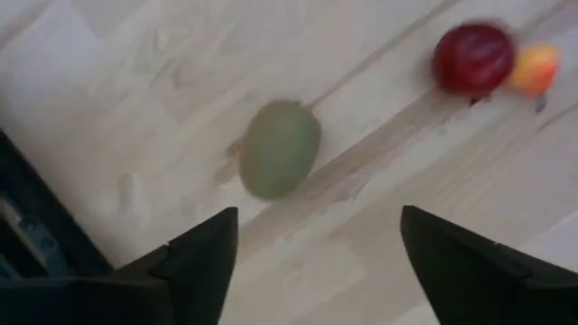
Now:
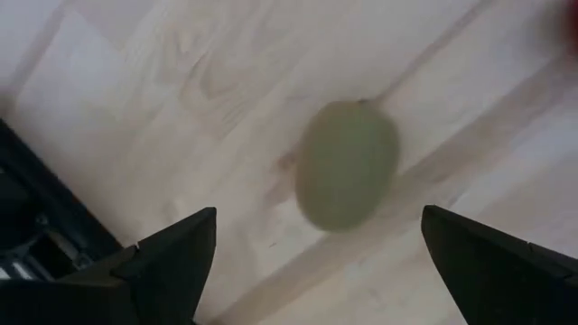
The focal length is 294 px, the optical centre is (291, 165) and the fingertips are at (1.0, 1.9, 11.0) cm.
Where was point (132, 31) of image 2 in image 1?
[116, 25]
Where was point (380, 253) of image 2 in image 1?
[305, 229]
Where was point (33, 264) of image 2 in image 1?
out of view
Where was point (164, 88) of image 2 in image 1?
[137, 77]
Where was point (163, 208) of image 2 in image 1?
[119, 181]
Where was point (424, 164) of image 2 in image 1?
[341, 159]
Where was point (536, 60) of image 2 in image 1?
[418, 91]
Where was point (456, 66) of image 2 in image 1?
[366, 88]
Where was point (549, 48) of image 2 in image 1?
[427, 82]
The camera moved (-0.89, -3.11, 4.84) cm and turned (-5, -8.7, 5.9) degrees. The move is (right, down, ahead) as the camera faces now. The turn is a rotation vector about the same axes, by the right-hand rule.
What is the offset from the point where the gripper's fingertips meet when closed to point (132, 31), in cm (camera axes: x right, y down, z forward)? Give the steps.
In image 1: (116, 25)
Lens distortion: small
Without the rotation = (116, 25) rotated by (5, 8.7, -5.9) degrees = (152, 21)
Disparity in x = 152 - 132 = 20 px
Pixels from centre = 152 - 291 = -139 px
Depth = (focal length · move right - pixels from centre · move ahead) / disparity = (294 · (-0.89) - (-139) · 4.84) / 20 = (-261.66 - (-672.76)) / 20 = 411.1 / 20 = 20.6 cm
Right of the camera ≈ -11.3 cm
Down from the camera ≈ -9.6 cm
Offset = (right, down, depth) - fingertips = (-11.3, -9.6, 20.6) - (1.0, 1.9, 11.0) = (-12.3, -11.5, 9.6) cm
If I closed now, would that point be between the fingertips? no
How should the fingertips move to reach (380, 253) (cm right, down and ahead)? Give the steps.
In image 1: (305, 229)
Lens distortion: small
Without the rotation = (305, 229) rotated by (5, 8.7, -5.9) degrees = (355, 199)
Disparity in y = 199 - 253 = -54 px
Pixels from centre = 199 - 165 = 34 px
Depth = (focal length · move down - pixels from centre · move ahead) / disparity = (294 · (-3.11) - 34 · 4.84) / (-54) = (-914.34 - 164.56) / (-54) = -1078.9 / (-54) = 20.0 cm
Right of the camera = (x - centre x) · depth / focal length = (380 - 291) · 20.0 / 294 = 6.1 cm
Down from the camera = (y - centre y) · depth / focal length = (253 - 165) · 20.0 / 294 = 6.0 cm
Offset = (right, down, depth) - fingertips = (6.1, 6.0, 20.0) - (1.0, 1.9, 11.0) = (5.1, 4.1, 9.0) cm
If I closed now, would that point be between the fingertips? no
